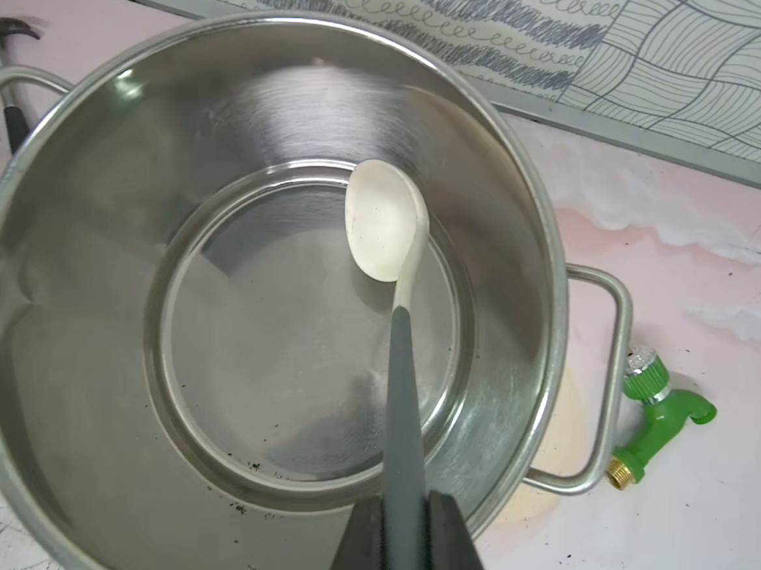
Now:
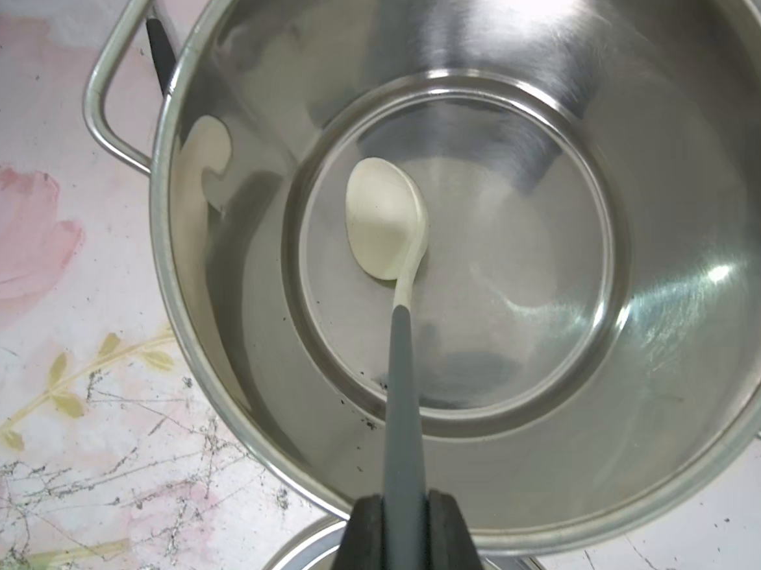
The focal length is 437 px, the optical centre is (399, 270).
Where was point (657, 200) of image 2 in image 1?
[482, 277]
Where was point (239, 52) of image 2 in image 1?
[73, 165]
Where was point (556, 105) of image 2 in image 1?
hidden
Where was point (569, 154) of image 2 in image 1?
hidden
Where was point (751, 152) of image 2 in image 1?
[522, 247]
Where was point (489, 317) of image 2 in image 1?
[353, 387]
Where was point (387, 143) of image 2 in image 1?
[254, 227]
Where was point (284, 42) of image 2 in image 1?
[127, 151]
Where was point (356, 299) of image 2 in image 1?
[223, 379]
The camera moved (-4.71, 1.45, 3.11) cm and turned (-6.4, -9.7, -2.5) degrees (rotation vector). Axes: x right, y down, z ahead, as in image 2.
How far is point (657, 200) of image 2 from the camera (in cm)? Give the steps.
Same point in image 1: (482, 277)
Lens distortion: small
Without the rotation = (482, 277) rotated by (6.4, 9.7, 2.5) degrees = (563, 233)
Parallax in x = 563 - 657 = -94 px
Pixels from centre = 563 - 399 = 164 px
Depth = (focal length × move right - pixels from centre × move ahead) / parallax = (437 × (-4.71) - 164 × 3.11) / (-94) = (-2058.27 - 510.04) / (-94) = -2568.31 / (-94) = 27.3 cm
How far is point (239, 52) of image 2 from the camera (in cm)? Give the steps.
Same point in image 1: (73, 165)
Lens distortion: small, but non-square pixels can throw off triangulation
Estimated depth ≈ 20.5 cm
